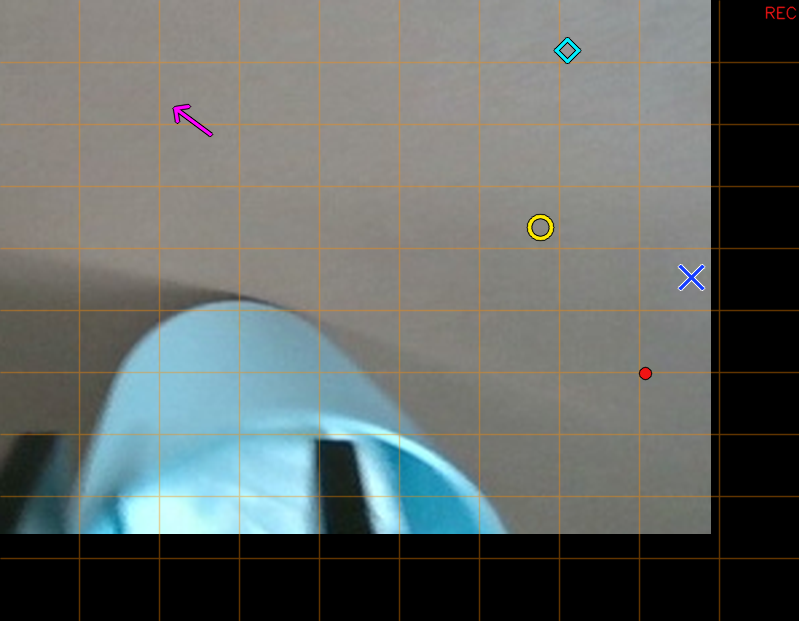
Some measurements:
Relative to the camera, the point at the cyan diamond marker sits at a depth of 237 mm.
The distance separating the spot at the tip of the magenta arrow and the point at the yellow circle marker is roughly 89 mm.
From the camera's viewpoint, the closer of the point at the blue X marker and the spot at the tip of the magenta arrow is the spot at the tip of the magenta arrow.
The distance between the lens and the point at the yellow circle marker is 249 mm.
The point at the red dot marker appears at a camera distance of 265 mm.
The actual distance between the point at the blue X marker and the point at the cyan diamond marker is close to 64 mm.
